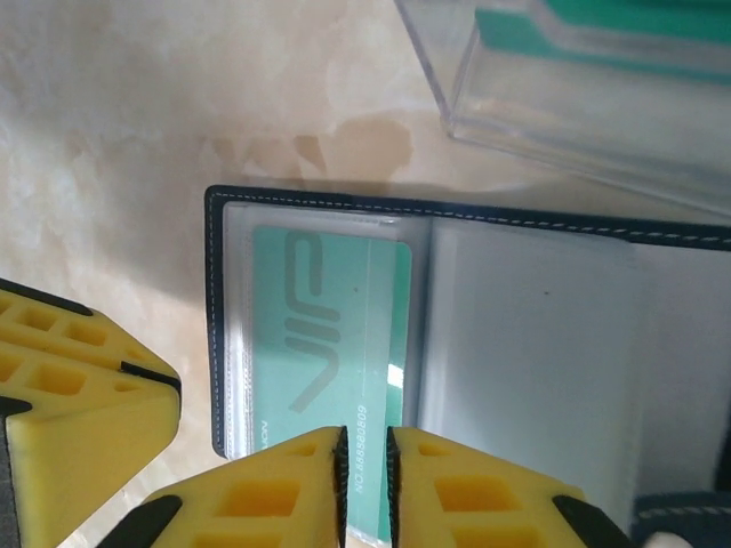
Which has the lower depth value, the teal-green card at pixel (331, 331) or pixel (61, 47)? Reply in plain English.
Of the teal-green card at pixel (331, 331) and pixel (61, 47), the lower depth value goes to the teal-green card at pixel (331, 331).
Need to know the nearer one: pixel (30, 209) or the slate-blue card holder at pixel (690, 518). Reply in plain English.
Of pixel (30, 209) and the slate-blue card holder at pixel (690, 518), the shallower in depth is the slate-blue card holder at pixel (690, 518).
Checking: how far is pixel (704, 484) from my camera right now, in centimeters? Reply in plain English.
The distance from the camera to pixel (704, 484) is 9.8 centimeters.
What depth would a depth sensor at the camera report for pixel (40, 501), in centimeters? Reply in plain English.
Pixel (40, 501) is at a depth of 8.9 centimeters.
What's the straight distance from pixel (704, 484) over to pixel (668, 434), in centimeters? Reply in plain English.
Going straight from pixel (704, 484) to pixel (668, 434) covers 1.2 centimeters.
